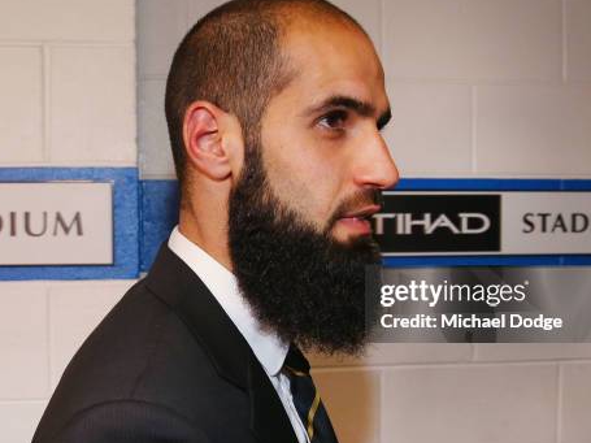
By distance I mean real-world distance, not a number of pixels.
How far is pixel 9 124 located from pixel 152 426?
94cm

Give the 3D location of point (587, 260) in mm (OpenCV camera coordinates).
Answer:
(730, 97, 1677)

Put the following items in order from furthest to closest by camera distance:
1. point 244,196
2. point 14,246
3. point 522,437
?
point 522,437, point 14,246, point 244,196

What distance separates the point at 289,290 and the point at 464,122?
2.89ft

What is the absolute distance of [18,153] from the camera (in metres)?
1.39

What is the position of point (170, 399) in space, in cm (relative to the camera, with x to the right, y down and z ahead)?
(-13, 18, 69)

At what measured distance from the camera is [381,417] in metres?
1.62

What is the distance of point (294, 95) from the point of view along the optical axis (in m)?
0.89

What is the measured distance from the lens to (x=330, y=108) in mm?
894

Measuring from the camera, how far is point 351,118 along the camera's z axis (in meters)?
0.92

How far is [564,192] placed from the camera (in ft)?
5.47

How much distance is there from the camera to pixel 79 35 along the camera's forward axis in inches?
54.5

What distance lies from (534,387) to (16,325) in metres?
1.23

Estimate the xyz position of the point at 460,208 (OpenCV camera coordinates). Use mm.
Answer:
(400, -32, 1624)

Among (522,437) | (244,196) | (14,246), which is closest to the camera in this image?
(244,196)

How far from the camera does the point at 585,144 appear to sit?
5.51 feet

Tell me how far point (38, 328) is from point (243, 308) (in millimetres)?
693

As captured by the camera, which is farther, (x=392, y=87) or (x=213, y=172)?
(x=392, y=87)

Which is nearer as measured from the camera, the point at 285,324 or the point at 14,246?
the point at 285,324

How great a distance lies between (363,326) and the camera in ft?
3.47

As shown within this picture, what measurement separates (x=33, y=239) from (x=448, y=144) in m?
0.98

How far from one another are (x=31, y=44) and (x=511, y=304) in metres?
1.25
